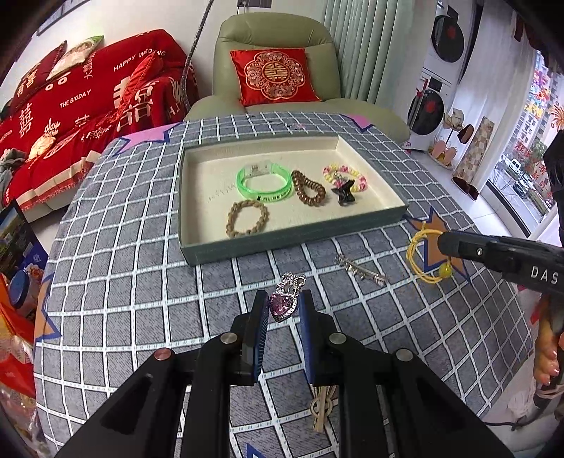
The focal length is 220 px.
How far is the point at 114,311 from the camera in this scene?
0.168 metres

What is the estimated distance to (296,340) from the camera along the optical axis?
0.180 metres

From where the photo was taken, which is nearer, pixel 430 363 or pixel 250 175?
pixel 430 363

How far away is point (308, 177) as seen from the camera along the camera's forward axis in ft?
1.076

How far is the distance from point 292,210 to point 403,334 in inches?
7.81

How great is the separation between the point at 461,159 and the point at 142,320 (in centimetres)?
261.4

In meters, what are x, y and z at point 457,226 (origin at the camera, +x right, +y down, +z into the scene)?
(0.319, -0.028, 0.309)

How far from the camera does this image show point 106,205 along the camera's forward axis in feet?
0.848

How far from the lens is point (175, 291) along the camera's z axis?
0.641ft

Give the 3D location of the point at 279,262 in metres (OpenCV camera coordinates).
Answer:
(-0.005, 0.023, 0.230)

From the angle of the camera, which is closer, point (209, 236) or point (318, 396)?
point (318, 396)

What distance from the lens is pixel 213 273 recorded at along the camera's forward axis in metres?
0.214

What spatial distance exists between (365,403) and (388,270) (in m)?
0.218

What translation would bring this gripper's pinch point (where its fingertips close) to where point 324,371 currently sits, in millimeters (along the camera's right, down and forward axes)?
(13, 8, -69)

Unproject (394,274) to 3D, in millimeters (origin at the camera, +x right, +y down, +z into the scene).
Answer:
(130, 39, 232)

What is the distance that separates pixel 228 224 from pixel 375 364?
217 mm

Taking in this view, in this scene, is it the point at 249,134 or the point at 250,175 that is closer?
the point at 250,175

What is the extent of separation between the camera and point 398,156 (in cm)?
43.8

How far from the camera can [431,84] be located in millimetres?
1181

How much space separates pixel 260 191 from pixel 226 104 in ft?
2.249

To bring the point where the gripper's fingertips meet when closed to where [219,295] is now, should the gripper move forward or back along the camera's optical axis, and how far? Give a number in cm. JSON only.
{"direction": "forward", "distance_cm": 6.8}

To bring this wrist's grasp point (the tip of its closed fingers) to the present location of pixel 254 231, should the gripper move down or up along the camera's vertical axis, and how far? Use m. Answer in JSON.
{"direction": "up", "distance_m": 0.046}

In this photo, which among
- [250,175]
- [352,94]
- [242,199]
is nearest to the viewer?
[242,199]

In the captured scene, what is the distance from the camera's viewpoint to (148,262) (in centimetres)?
20.9

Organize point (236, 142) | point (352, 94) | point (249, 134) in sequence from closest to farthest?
1. point (236, 142)
2. point (249, 134)
3. point (352, 94)

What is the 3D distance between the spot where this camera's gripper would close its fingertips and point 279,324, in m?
0.071

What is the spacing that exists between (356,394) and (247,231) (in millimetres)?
216
